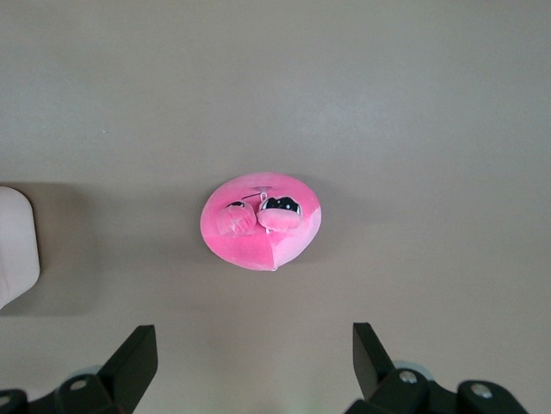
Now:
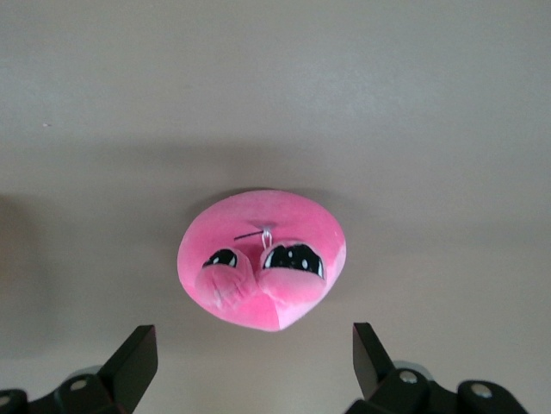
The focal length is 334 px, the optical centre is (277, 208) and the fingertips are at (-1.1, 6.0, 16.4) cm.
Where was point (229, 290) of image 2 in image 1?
[240, 218]
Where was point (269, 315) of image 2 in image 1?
[266, 251]
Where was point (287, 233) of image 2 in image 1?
[278, 193]
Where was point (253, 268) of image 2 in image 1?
[255, 212]
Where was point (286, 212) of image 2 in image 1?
[277, 182]
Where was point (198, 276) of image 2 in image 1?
[218, 217]
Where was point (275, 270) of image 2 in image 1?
[269, 210]
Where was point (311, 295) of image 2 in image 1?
[292, 223]
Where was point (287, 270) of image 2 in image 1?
[276, 209]
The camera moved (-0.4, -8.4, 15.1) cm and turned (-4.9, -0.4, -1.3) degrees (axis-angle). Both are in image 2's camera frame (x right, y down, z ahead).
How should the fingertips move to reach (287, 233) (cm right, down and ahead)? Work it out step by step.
Same point in image 1: (278, 193)
Lens distortion: small
With the camera's turn undone = (278, 193) rotated by (4.9, 0.4, 1.3) degrees = (281, 164)
Parallax in y = 164 − 233 = -69 px
Pixels from centre = 164 − 208 = -44 px
Depth = (focal length × move down − pixels from centre × move ahead) ÷ parallax = (334 × (-8.4) − (-44) × 15.1) ÷ (-69) = (-2805.6 − (-664.4)) ÷ (-69) = -2141.2 ÷ (-69) = 31.0 cm
Right of the camera = (x − centre x) × depth ÷ focal length = (287 − 277) × 31.0 ÷ 334 = 0.9 cm
Down from the camera = (y − centre y) × depth ÷ focal length = (233 − 208) × 31.0 ÷ 334 = 2.3 cm
From the fingertips = (right, down, depth) − fingertips = (0.9, 2.3, 31.0) − (-1.1, 6.0, 16.4) = (2.0, -3.7, 14.6) cm
Between the fingers? no
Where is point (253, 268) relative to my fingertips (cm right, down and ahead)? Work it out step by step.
Same point in image 1: (255, 212)
Lens distortion: small
With the camera's turn undone = (255, 212) rotated by (4.9, 0.4, 1.3) degrees = (258, 183)
Parallax in y = 183 − 268 = -85 px
Pixels from centre = 183 − 208 = -25 px
Depth = (focal length × move down − pixels from centre × move ahead) ÷ parallax = (334 × (-8.4) − (-25) × 15.1) ÷ (-85) = (-2805.6 − (-377.5)) ÷ (-85) = -2428.1 ÷ (-85) = 28.6 cm
Right of the camera = (x − centre x) × depth ÷ focal length = (253 − 277) × 28.6 ÷ 334 = -2.1 cm
Down from the camera = (y − centre y) × depth ÷ focal length = (268 − 208) × 28.6 ÷ 334 = 5.1 cm
From the fingertips = (right, down, depth) − fingertips = (-2.1, 5.1, 28.6) − (-1.1, 6.0, 16.4) = (-1.0, -0.9, 12.2) cm
Between the fingers? no
